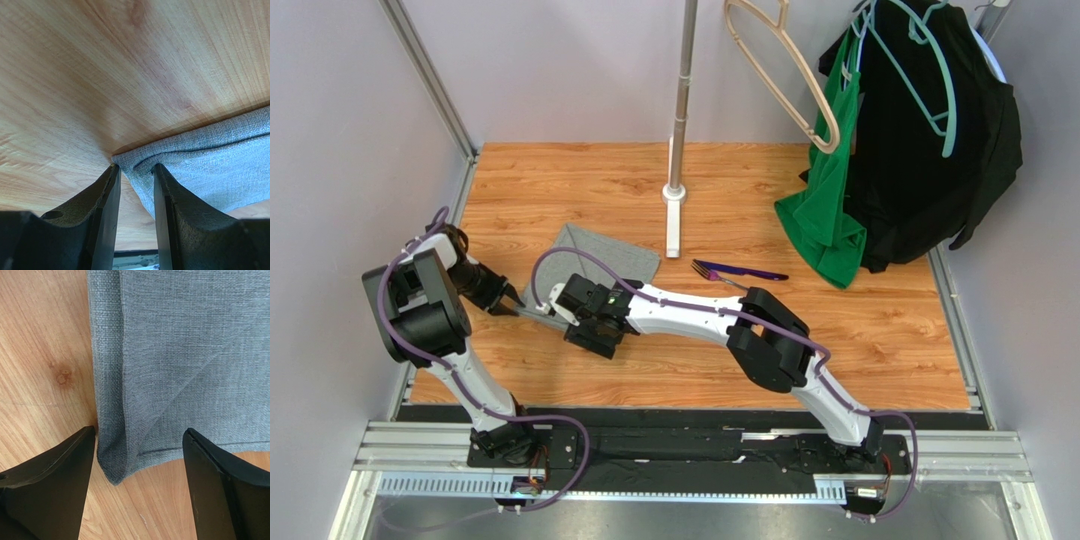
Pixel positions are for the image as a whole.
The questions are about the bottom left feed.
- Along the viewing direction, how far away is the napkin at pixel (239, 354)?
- 14.6 cm.
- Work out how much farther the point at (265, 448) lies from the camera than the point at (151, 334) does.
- 4.7 cm.
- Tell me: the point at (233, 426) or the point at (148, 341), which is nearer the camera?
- The point at (148, 341).
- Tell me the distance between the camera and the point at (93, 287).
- 11.2 cm.
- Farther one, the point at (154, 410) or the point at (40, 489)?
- The point at (154, 410).
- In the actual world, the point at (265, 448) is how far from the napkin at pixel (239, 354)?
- 7.8 cm.
